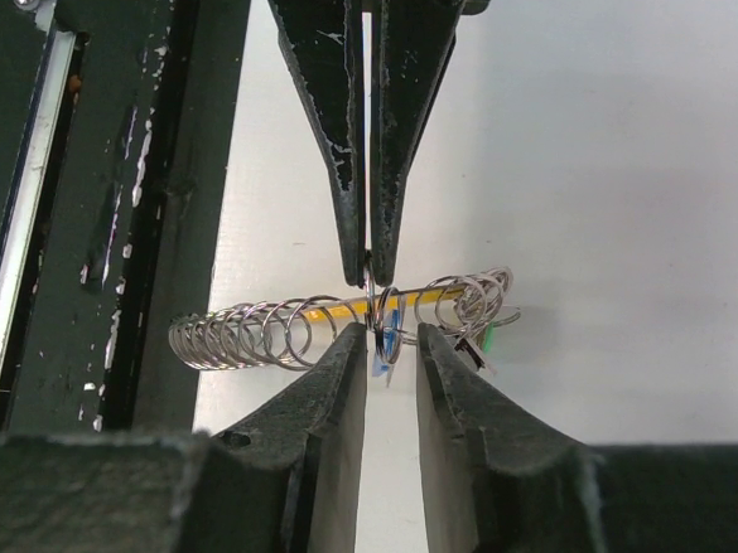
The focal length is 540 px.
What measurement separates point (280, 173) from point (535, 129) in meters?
0.137

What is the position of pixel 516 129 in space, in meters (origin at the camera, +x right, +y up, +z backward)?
(0.079, 0.079, -0.286)

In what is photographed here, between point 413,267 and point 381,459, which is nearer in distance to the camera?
point 381,459

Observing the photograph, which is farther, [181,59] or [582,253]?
[181,59]

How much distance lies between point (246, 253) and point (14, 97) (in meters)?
0.145

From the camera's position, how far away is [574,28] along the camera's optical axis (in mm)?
301

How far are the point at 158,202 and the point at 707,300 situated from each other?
11.12 inches

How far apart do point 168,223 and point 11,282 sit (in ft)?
0.245

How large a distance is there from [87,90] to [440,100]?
0.605ft

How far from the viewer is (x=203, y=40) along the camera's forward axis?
0.303m

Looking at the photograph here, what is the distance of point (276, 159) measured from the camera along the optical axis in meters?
0.281

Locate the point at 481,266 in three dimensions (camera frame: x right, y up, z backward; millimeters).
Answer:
(56, 5, -267)

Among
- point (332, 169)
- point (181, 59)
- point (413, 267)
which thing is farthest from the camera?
point (181, 59)

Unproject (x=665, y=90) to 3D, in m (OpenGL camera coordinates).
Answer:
(0.166, 0.105, -0.293)

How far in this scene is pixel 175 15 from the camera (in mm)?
300

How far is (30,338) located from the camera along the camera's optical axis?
25.5 centimetres

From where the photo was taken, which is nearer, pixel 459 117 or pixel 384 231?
pixel 384 231

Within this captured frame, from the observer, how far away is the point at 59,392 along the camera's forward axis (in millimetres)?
250

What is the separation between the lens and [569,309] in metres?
0.263

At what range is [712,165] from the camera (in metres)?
0.283

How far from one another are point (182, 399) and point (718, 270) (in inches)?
10.75

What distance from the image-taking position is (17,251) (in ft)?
0.870

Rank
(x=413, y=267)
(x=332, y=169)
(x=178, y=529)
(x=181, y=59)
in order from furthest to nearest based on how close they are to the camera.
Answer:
(x=181, y=59) → (x=413, y=267) → (x=332, y=169) → (x=178, y=529)
